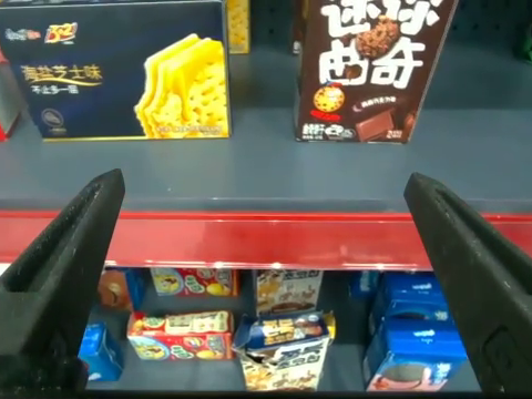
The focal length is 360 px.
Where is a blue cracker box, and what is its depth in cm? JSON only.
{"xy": [119, 62], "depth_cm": 26.0}
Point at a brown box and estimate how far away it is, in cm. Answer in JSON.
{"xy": [372, 45], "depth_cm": 24.2}
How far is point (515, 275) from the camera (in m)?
0.083
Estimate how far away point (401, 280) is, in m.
0.514
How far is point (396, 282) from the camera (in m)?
0.515
